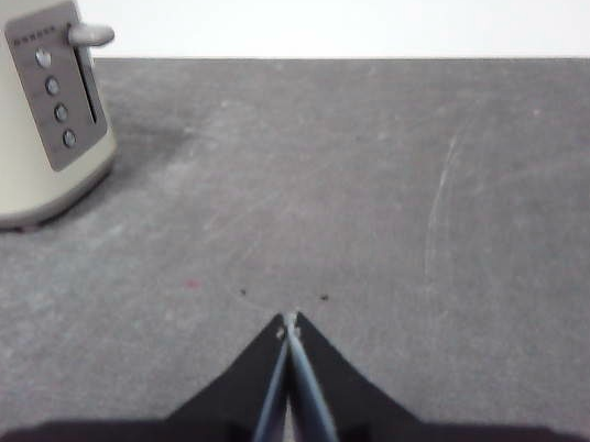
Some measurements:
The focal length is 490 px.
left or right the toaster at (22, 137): Left.
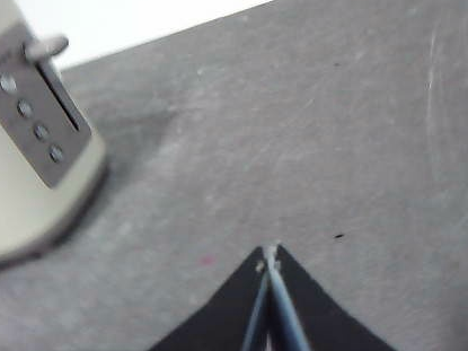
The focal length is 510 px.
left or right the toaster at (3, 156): Left.
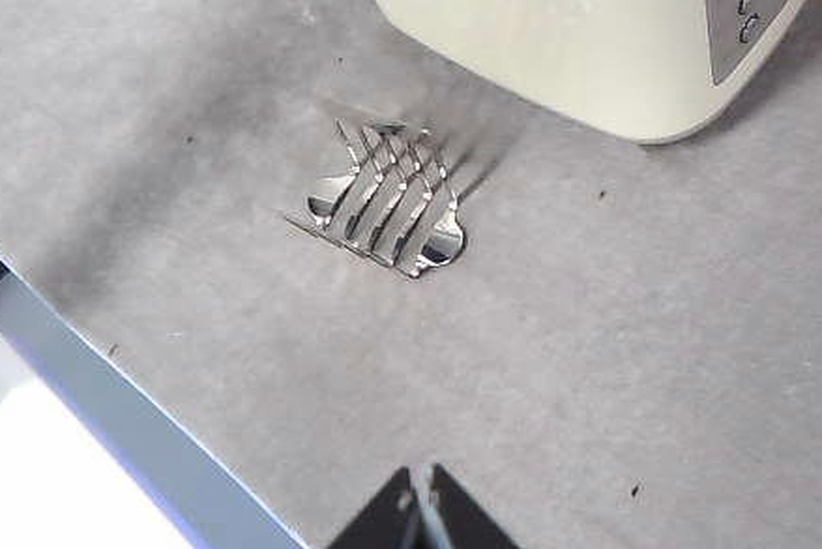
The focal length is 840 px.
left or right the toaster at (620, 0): Right.
